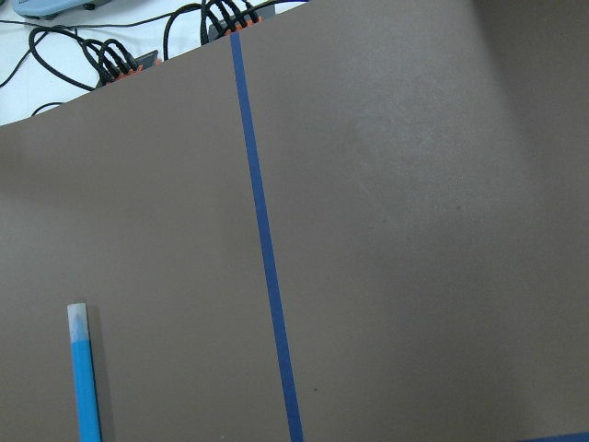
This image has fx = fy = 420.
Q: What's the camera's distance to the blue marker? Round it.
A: 37 cm
